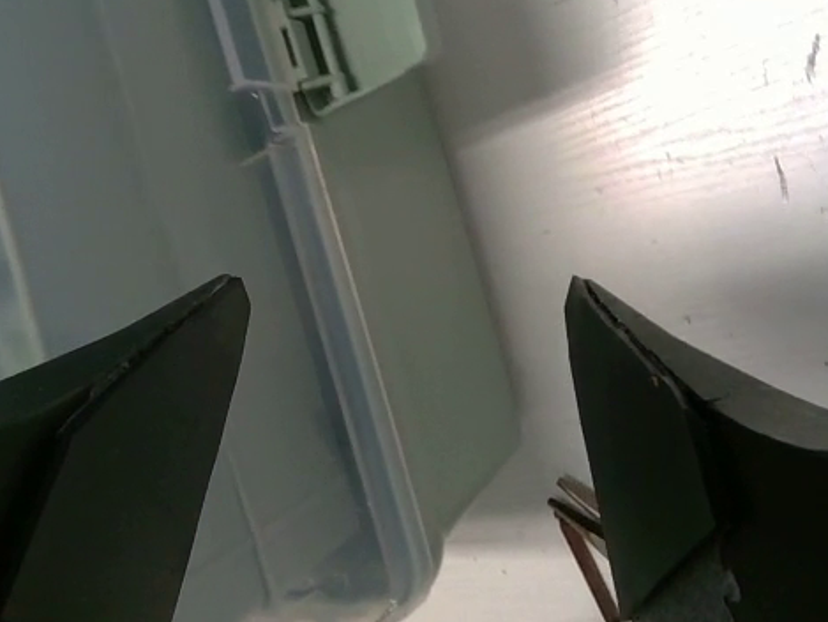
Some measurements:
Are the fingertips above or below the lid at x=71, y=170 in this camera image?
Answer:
The fingertips appear below the lid at x=71, y=170 in the camera image.
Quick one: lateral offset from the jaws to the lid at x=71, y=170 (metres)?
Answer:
About 0.094 metres to the left, I think.
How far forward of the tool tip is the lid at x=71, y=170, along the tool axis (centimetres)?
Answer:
4.7 centimetres or so.
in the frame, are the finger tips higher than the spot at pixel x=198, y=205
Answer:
No.
